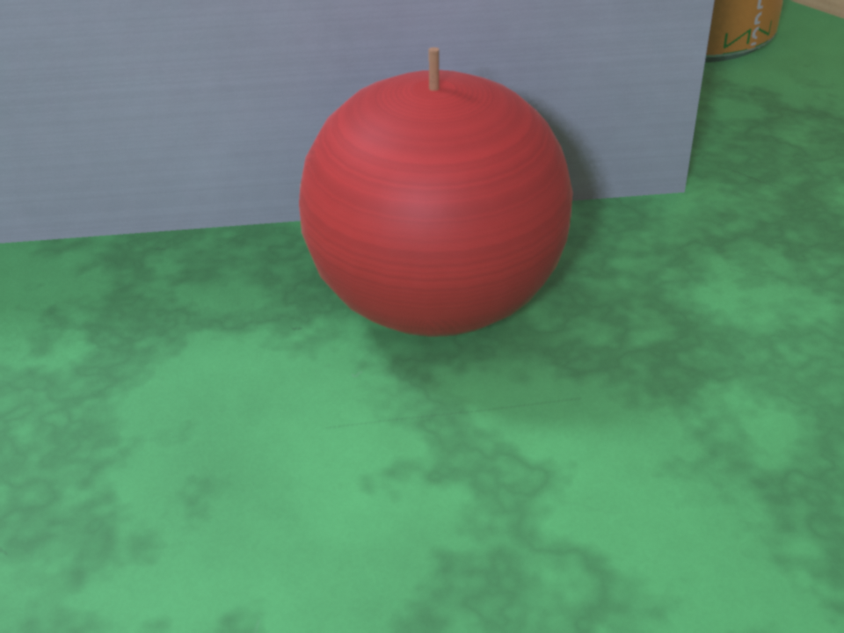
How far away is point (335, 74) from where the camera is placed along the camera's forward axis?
0.310 m

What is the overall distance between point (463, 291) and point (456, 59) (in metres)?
0.087

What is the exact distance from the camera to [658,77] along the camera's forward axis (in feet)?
1.059

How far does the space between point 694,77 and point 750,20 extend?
110 mm

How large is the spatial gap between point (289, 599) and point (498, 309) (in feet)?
0.290

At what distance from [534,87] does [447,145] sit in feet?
0.262

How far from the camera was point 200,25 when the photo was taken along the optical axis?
29.7 centimetres

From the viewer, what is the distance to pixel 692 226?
1.093 feet

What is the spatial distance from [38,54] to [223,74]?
5.1 cm

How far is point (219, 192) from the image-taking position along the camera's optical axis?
330 mm

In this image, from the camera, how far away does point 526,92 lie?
321 mm

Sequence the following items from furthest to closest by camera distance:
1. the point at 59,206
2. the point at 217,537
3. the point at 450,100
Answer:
1. the point at 59,206
2. the point at 450,100
3. the point at 217,537

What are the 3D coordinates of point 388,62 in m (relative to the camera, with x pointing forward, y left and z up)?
(0.310, 0.010, 0.073)

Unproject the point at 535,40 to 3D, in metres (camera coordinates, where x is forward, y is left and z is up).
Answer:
(0.311, -0.033, 0.080)

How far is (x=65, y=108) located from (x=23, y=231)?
0.045 metres

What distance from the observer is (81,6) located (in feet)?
0.952

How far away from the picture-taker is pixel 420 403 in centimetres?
27.1

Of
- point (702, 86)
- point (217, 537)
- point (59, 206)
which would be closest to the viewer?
point (217, 537)

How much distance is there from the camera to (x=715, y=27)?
0.413 meters

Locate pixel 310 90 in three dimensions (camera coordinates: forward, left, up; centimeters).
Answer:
(31.3, 3.2, 6.6)

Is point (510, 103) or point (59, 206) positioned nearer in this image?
point (510, 103)

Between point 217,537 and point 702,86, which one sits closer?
point 217,537
